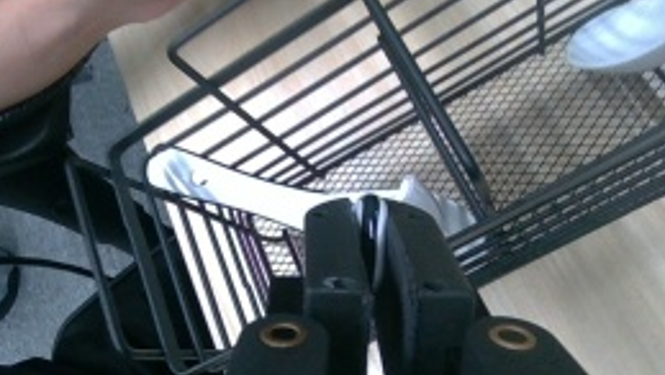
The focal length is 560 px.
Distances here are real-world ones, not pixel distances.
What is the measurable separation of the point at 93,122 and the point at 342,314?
127.9 cm

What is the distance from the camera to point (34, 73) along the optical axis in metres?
0.302

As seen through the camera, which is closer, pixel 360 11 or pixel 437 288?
pixel 437 288

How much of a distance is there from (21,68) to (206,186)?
167 millimetres

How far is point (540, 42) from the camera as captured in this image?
24.5 cm

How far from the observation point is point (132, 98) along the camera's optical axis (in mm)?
354

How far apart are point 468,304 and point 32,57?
0.296 m

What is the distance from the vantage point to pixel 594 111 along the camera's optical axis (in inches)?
10.12

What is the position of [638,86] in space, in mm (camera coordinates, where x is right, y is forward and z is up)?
(135, 253, 45)

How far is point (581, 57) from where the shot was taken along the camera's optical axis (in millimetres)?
220

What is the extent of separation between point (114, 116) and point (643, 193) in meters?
1.187

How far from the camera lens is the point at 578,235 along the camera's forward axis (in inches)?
8.62

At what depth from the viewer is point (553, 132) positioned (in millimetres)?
261

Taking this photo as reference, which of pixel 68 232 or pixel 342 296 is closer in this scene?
pixel 342 296

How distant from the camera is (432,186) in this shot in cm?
27.1

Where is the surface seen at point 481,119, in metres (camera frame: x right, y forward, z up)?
(0.071, 0.273, 0.033)

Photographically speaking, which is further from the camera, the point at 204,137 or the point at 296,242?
the point at 204,137
